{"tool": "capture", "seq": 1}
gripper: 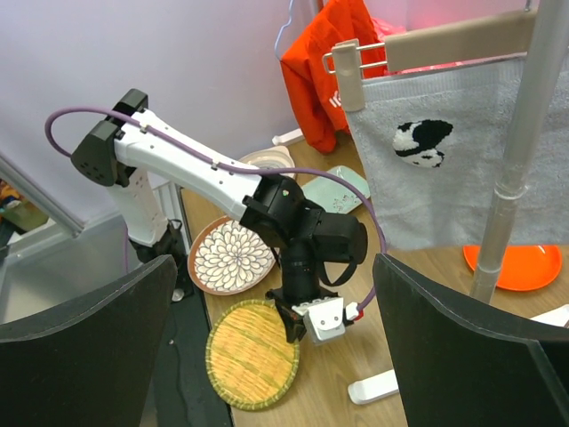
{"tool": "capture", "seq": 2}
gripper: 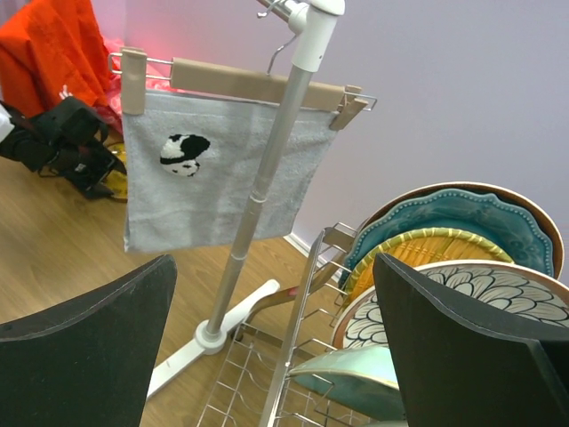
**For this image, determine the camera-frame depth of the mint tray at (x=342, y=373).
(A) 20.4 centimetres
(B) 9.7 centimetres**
(A)

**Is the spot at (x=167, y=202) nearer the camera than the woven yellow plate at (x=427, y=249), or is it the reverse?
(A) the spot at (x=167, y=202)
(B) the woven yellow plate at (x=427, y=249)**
(B)

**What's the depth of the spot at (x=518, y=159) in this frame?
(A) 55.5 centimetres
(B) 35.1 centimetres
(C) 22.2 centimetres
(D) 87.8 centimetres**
(A)

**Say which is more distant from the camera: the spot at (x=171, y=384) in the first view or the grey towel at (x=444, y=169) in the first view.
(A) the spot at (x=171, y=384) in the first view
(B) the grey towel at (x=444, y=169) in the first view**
(A)

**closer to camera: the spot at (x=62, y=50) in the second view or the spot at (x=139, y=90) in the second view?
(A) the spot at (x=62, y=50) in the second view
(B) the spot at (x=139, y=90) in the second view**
(B)

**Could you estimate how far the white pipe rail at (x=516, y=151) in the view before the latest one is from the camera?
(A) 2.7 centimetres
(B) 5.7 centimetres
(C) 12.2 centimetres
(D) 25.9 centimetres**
(D)

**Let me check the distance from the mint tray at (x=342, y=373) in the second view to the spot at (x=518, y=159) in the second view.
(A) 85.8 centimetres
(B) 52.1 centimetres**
(B)

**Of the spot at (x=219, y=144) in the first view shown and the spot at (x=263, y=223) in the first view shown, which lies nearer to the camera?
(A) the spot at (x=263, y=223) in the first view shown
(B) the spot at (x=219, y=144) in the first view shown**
(A)

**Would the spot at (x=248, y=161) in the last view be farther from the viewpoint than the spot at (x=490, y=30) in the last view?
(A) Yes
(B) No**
(B)

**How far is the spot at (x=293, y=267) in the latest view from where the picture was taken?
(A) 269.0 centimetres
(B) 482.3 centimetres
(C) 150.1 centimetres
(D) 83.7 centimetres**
(D)

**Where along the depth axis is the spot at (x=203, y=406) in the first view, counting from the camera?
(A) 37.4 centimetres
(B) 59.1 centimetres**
(B)

